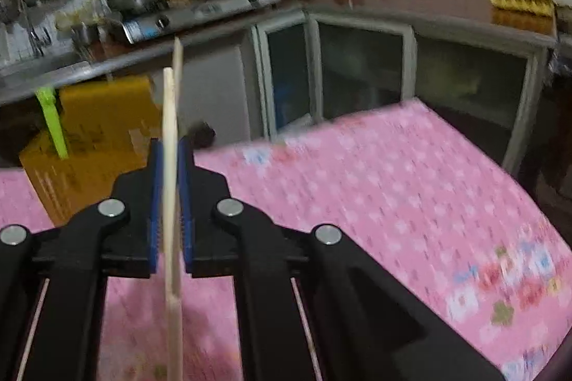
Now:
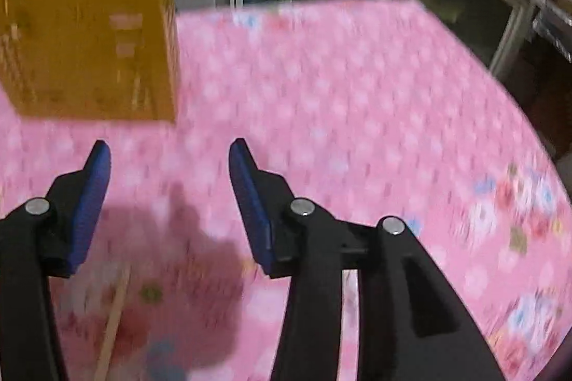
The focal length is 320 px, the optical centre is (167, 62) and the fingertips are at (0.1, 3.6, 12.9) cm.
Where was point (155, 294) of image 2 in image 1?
[165, 372]
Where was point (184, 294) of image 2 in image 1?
[187, 373]
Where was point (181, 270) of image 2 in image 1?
[187, 357]
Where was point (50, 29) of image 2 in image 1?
[89, 186]
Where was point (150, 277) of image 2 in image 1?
[161, 359]
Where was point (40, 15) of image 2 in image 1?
[84, 177]
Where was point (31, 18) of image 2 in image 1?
[76, 178]
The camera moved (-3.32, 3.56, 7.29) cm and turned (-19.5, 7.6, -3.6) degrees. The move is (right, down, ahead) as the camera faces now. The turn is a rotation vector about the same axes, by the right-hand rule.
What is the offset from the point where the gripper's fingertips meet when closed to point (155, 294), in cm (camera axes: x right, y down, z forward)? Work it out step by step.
Match in image 1: (165, 372)
Lens distortion: too large to triangulate
Depth ≈ 15.0 cm
Right of the camera ≈ -0.7 cm
Down from the camera ≈ 13.5 cm
Offset = (right, down, depth) − fingertips = (-0.7, 13.5, 15.0) − (0.1, 3.6, 12.9) = (-0.8, 9.9, 2.1) cm
Between the fingers? no
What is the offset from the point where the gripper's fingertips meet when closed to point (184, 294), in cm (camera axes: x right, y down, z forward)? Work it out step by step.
Match in image 1: (187, 373)
Lens distortion: too large to triangulate
Depth ≈ 14.9 cm
Right of the camera ≈ 1.0 cm
Down from the camera ≈ 13.3 cm
Offset = (right, down, depth) − fingertips = (1.0, 13.3, 14.9) − (0.1, 3.6, 12.9) = (0.9, 9.7, 2.0) cm
Between the fingers? no
